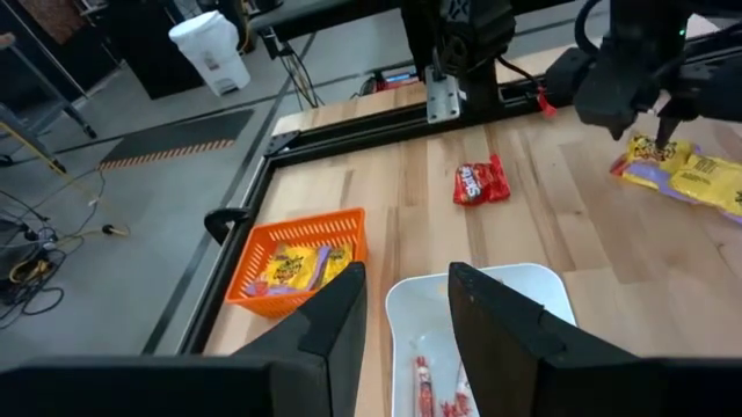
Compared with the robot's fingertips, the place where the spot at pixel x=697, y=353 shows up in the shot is lower.
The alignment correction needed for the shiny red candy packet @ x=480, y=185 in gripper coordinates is 4.7 in right and 2.8 in down.
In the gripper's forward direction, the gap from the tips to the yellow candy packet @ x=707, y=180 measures 10.5 in.
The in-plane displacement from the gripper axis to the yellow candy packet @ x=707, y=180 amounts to 12.8 in right and 1.7 in down.
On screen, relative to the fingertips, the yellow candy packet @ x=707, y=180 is higher.
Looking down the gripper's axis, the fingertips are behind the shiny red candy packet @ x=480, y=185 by 13.7 in.
